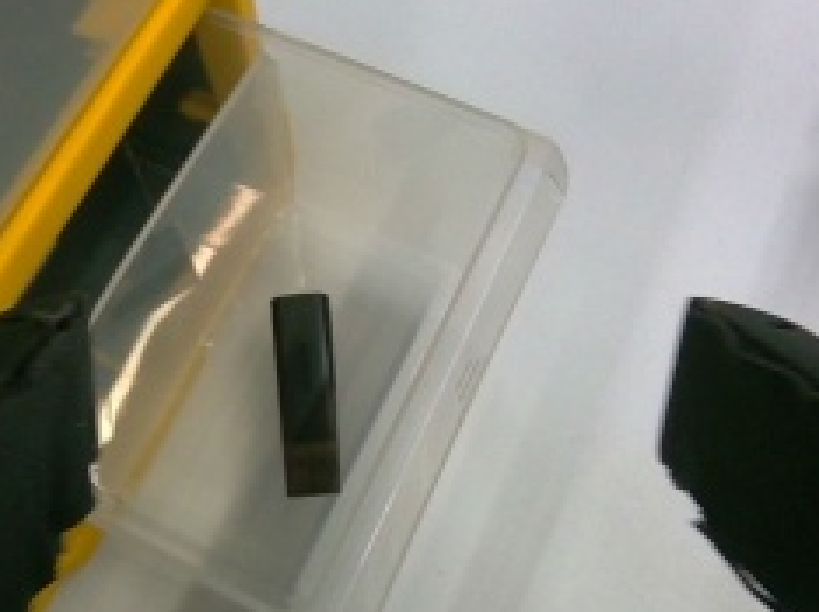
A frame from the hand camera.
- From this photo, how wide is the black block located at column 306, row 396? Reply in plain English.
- About 0.016 metres.
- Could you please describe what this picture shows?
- A clear plastic drawer is pulled out of a yellow-framed unit on a pale surface, with a dark rectangular block lying inside it and black gripper fingers at both sides of the view.
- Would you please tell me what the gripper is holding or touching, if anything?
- The gripper doesn't appear to be holding anything, as its fingers are wide apart.
